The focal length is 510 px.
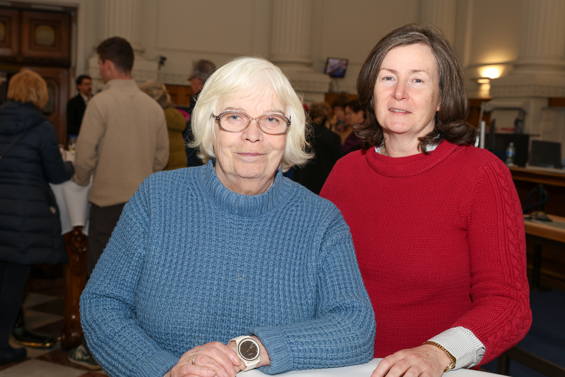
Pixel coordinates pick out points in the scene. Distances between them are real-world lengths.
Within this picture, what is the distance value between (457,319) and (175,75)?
8246mm

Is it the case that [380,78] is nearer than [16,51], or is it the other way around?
[380,78]

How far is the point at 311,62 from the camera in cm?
959

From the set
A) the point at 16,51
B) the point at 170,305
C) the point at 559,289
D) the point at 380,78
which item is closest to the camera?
the point at 170,305

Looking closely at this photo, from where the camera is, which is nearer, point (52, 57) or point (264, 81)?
point (264, 81)

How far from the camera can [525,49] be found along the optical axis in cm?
891

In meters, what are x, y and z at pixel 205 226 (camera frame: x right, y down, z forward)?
(-0.20, 0.10, 1.34)

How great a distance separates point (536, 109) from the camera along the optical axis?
883 centimetres

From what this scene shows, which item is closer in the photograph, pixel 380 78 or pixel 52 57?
pixel 380 78

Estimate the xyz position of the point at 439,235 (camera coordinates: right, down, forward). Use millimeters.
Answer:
(439, 130, 1428)

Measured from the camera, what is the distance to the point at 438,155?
1.51m

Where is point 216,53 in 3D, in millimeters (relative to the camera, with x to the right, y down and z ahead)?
(-1208, -2465, 9352)

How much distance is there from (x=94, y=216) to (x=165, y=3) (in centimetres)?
659

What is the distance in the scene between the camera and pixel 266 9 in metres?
9.53

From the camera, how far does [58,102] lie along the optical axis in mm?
8547

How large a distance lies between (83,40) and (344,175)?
769 cm

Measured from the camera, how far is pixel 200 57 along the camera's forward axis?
30.1ft

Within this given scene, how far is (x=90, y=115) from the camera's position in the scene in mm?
3258

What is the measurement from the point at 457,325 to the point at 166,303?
731mm

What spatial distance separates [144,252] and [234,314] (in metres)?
0.28

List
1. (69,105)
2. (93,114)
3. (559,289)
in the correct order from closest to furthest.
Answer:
(93,114), (559,289), (69,105)

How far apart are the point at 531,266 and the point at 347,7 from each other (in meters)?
6.51

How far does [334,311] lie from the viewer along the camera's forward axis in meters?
1.27
